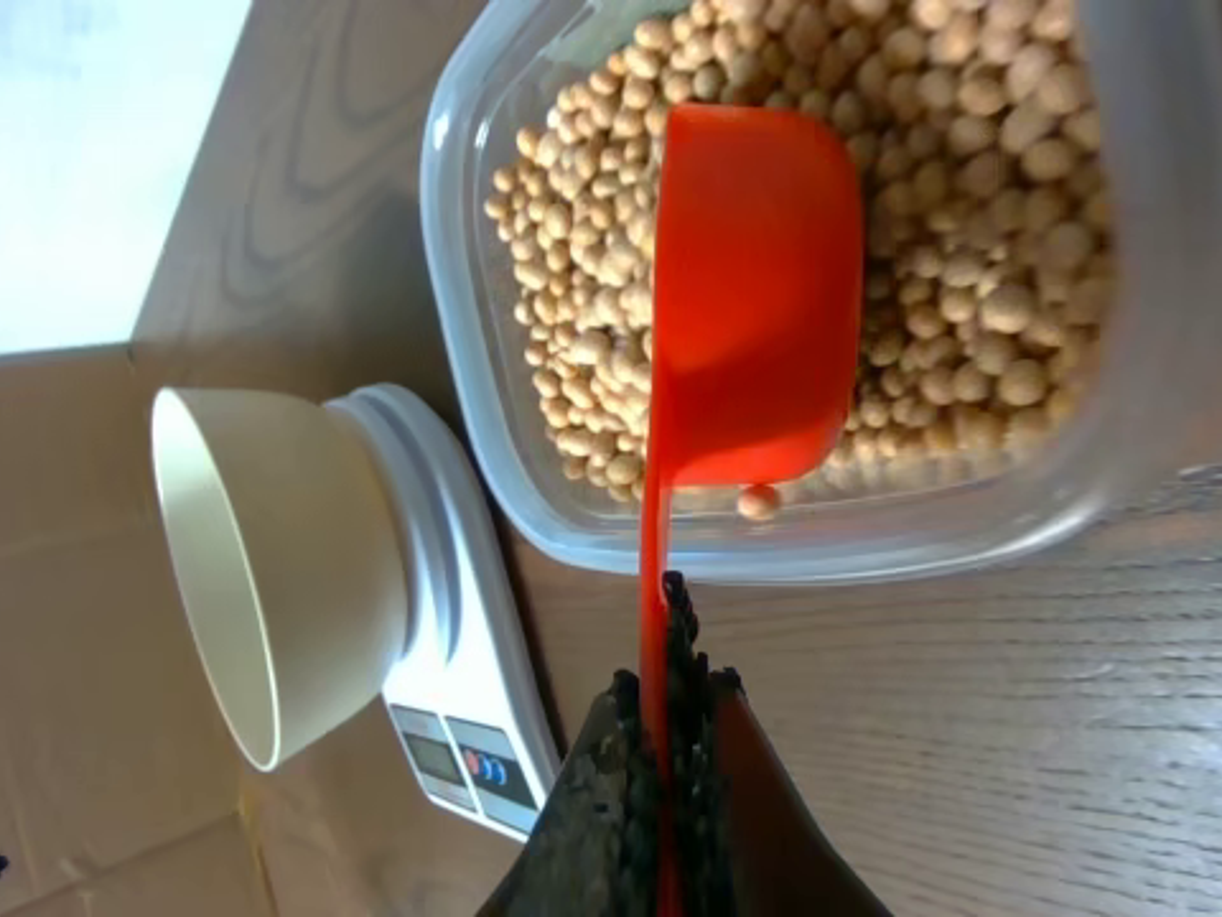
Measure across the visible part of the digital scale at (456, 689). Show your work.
Actual size ≈ 21.8 cm
Edges: (374, 388), (500, 832)
Size in the image = √((500 - 374)² + (832 - 388)²) = 462 px
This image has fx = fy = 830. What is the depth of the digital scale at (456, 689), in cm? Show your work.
Depth = focal length · actual size / size in the image = 830 · 21.8 / 462 = 39.2 cm
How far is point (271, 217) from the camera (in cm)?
50.8
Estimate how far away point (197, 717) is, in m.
1.022
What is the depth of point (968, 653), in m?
0.192
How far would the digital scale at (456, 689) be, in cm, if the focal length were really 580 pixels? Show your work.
Depth = focal length · actual size / size in the image = 580 · 21.8 / 462 = 27.4 cm
